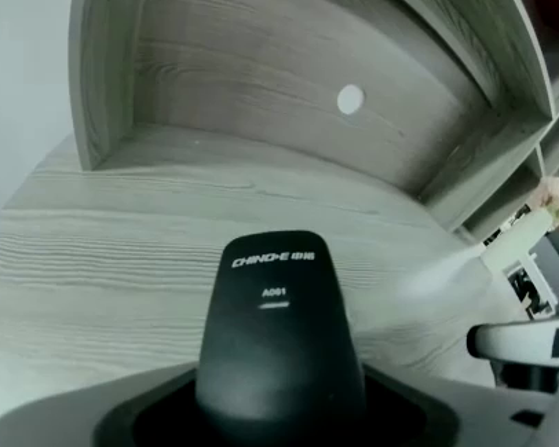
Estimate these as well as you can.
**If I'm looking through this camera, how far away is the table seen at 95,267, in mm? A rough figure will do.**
About 108mm.

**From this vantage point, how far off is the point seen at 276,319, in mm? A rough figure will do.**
About 86mm.

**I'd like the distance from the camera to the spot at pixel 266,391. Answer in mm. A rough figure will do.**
About 65mm.

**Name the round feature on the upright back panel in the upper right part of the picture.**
a white circle, possibly a hole

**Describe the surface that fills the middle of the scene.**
pale wood-grain surface

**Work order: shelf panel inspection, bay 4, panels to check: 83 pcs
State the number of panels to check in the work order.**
83 pcs

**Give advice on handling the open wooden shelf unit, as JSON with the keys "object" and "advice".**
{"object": "open wooden shelf unit", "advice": "Do not try to lift it; move slowly around its panels and avoid bumping the edges."}

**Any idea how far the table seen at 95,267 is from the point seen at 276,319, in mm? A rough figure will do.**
About 122mm.

